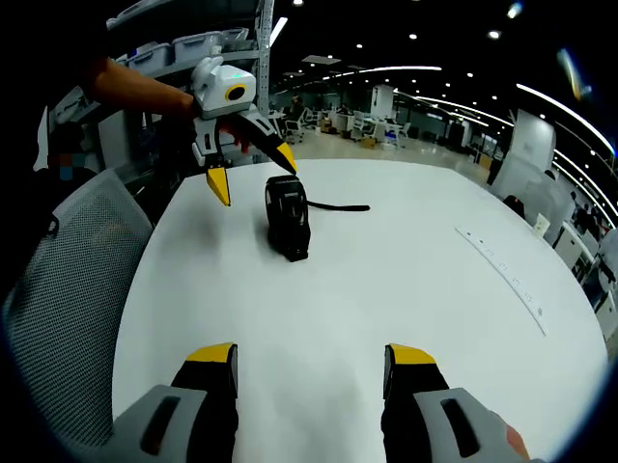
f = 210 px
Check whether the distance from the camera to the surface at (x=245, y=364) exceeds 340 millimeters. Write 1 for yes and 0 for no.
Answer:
0
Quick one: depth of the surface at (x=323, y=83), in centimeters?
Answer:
~450.4 centimeters
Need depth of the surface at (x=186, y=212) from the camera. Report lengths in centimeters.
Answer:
~34.3 centimeters
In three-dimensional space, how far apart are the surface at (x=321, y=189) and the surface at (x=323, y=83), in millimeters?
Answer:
~6173 millimeters
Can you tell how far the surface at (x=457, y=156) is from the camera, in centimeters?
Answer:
~412.9 centimeters
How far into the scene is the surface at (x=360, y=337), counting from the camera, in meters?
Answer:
~0.177 meters
